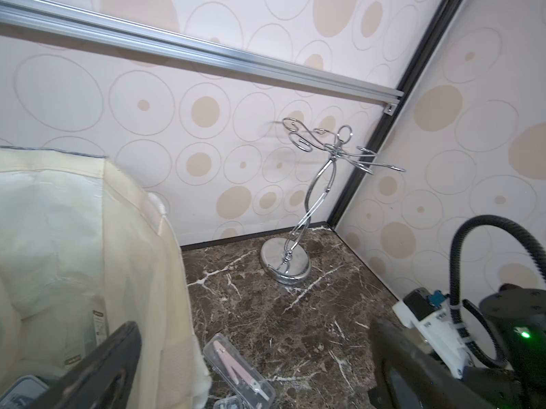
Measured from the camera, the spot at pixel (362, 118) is 0.68m away.
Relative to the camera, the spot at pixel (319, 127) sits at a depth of 0.62m.
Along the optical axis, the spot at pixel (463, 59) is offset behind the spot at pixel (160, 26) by 0.24m.
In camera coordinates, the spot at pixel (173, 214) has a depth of 0.54m.
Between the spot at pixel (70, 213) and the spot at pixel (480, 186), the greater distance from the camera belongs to the spot at pixel (480, 186).
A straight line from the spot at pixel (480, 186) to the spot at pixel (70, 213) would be 0.81m long.
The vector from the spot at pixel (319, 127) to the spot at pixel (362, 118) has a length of 0.15m.
